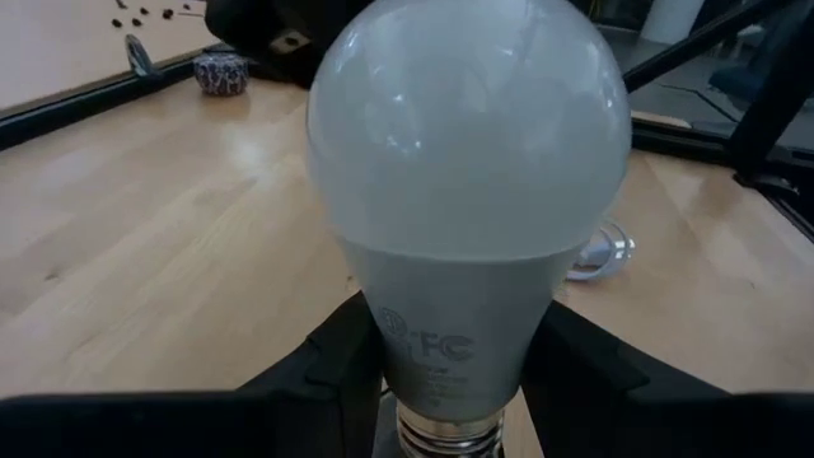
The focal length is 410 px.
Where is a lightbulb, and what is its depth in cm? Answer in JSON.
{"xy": [471, 112], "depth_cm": 5.2}
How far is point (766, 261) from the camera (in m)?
0.347
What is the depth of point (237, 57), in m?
0.513
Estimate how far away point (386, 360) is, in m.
0.087
